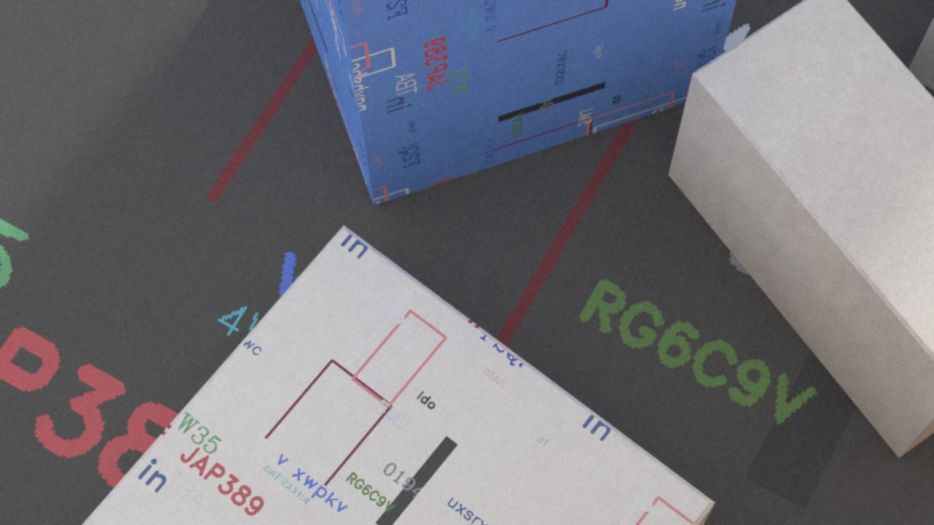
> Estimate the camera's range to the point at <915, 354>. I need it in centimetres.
Maybe 30.6 centimetres.
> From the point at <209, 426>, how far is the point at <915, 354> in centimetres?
~12.3 centimetres
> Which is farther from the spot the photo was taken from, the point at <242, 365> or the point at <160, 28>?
The point at <160, 28> is the more distant one.
